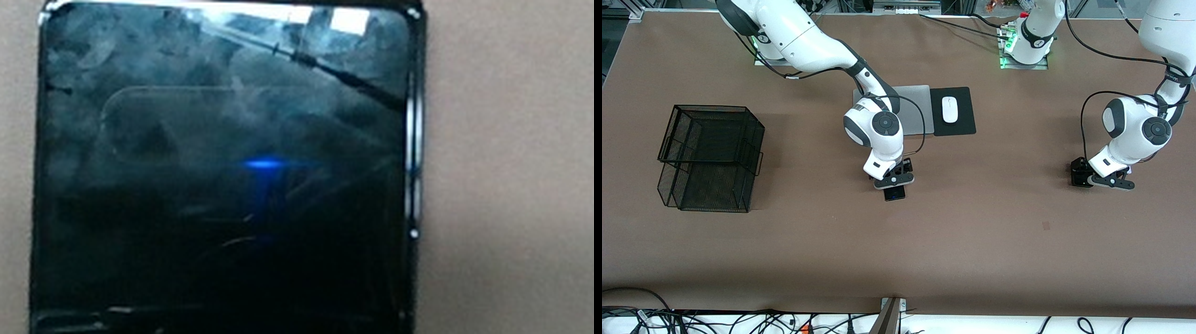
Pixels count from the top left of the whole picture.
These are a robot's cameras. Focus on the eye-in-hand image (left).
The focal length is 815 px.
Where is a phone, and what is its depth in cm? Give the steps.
Location: (222, 300)
Opposite edges: (30, 299), (412, 312)
Span in the image = sqrt((412 - 30)^2 + (312 - 299)^2) = 382 px
Physical span ≈ 7.1 cm
Depth = focal length * physical span / span in the image = 815 * 7.1 / 382 = 15.1 cm
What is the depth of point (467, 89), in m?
0.161
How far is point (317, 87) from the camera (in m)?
0.151
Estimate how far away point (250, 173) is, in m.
0.151
